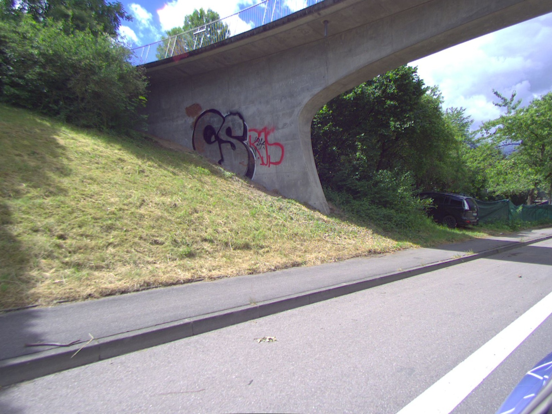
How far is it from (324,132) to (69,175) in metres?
13.7

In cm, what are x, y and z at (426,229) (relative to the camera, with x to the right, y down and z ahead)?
(605, 89, 1405)

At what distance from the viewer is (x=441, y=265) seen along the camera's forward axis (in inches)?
330

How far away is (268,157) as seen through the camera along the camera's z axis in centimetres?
1518

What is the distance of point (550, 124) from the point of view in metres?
21.5

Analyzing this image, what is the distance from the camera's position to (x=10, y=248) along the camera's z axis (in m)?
5.02

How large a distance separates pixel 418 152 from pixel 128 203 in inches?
607

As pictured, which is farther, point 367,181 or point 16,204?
point 367,181

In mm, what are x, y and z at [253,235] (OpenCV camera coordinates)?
(-552, 681, 8448)

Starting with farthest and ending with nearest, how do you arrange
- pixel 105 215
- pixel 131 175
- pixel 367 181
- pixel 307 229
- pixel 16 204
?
pixel 367 181 → pixel 307 229 → pixel 131 175 → pixel 105 215 → pixel 16 204

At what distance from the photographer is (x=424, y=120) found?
17154 mm

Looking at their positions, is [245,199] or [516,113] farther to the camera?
[516,113]

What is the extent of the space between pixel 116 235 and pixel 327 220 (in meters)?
7.68

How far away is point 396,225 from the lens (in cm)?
1363

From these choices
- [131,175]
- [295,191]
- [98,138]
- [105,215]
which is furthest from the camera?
[295,191]

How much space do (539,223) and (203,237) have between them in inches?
874

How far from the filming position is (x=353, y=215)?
44.3 ft

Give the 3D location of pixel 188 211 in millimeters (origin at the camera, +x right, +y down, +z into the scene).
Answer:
(-2181, 99, 8437)

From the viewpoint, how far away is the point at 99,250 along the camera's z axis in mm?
5732

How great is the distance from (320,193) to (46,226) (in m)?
10.0

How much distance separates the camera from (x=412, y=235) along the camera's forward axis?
40.5ft

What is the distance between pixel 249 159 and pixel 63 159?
28.2 feet
